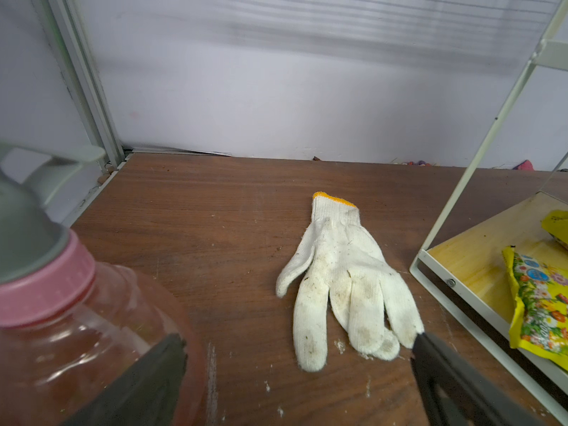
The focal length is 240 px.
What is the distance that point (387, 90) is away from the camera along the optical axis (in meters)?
0.422

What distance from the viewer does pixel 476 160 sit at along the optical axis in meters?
0.181

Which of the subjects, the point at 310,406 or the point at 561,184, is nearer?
the point at 310,406

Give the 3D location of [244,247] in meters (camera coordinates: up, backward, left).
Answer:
(-0.037, -0.275, 0.044)

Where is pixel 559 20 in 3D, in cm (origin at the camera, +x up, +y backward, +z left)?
(10.3, -12.8, -15.7)

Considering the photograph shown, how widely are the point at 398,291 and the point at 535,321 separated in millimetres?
93

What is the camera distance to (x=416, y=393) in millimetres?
178

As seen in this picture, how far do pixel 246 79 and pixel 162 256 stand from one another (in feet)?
0.954

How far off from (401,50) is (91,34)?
46.9 centimetres

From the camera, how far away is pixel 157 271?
0.806 feet

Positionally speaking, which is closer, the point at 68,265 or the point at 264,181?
the point at 68,265

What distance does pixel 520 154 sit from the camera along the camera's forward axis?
523 millimetres

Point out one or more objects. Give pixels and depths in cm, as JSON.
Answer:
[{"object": "yellow cuff", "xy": [335, 199], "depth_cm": 32.3}]

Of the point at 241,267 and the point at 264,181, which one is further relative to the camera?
the point at 264,181

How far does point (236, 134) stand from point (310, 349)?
0.363m

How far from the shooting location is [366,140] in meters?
0.469

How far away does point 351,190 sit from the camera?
1.245 ft

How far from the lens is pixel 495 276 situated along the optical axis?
22.3 cm
